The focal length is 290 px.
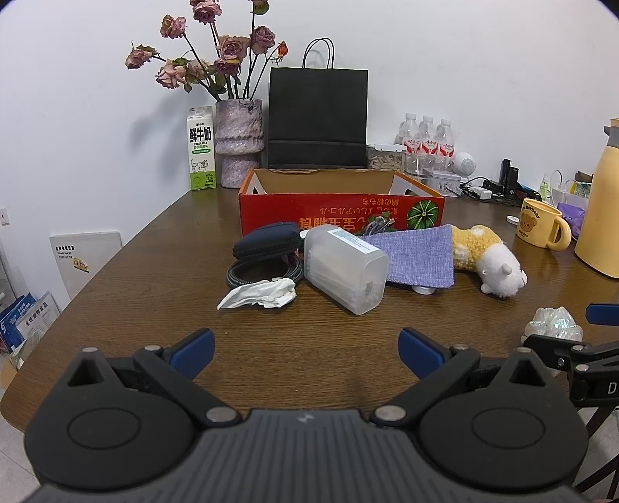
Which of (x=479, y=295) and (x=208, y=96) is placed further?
(x=208, y=96)

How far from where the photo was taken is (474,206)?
0.675m

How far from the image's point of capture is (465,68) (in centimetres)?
68.5

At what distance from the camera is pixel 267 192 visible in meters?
0.624

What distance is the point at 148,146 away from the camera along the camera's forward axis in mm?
775

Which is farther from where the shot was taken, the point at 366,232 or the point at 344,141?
the point at 344,141

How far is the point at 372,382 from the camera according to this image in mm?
202

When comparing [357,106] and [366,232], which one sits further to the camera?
[357,106]

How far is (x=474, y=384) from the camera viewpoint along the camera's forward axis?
80 mm

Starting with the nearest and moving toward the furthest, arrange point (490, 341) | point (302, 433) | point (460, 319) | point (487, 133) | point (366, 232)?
1. point (302, 433)
2. point (490, 341)
3. point (460, 319)
4. point (366, 232)
5. point (487, 133)

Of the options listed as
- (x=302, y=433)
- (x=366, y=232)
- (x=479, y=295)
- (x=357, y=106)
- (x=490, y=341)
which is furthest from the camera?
(x=357, y=106)

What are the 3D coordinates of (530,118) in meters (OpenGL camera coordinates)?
(0.838, 0.529, -0.743)

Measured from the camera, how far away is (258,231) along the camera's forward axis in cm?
32.4

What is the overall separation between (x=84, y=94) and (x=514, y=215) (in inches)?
56.12

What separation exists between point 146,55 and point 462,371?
0.812 m

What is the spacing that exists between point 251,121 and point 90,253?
830 millimetres

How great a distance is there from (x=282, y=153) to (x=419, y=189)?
1.206ft

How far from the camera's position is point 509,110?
29.04 inches

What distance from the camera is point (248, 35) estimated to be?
2.106 ft

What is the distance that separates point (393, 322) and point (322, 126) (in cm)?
58.1

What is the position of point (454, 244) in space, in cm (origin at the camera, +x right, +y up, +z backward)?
(18.8, 1.9, -33.3)

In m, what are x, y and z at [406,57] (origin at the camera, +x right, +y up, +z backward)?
(0.302, 0.612, -0.682)

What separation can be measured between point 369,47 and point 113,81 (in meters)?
0.827
